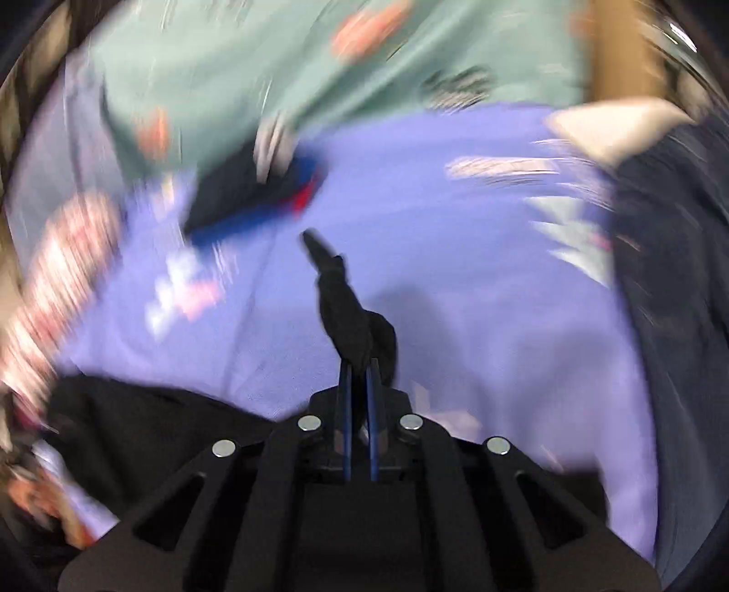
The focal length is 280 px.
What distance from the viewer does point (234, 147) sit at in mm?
393

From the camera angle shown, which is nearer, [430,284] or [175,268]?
[430,284]

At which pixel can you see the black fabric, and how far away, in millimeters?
(136, 428), 215 millimeters

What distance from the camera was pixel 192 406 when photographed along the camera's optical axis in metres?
0.23

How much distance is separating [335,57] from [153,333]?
59.3cm

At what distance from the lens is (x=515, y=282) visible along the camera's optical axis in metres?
0.24

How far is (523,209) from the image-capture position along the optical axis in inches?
11.76

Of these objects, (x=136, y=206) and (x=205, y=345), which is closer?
(x=205, y=345)

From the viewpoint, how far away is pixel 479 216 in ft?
1.00

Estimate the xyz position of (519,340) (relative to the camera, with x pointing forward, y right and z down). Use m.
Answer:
(0.201, 0.129, 0.035)

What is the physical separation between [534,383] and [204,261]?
0.46 meters

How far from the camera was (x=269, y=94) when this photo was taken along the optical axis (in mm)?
466

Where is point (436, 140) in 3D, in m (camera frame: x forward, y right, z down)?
(0.403, 0.126, -0.261)

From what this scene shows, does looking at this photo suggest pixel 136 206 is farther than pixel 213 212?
Yes

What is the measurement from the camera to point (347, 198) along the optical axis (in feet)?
1.24

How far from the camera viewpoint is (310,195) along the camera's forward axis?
40.0cm

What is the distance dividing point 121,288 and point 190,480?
2.039ft

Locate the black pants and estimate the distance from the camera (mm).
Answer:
[346,314], 132 mm

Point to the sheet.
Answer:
(455, 282)

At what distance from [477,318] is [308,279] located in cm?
18.2
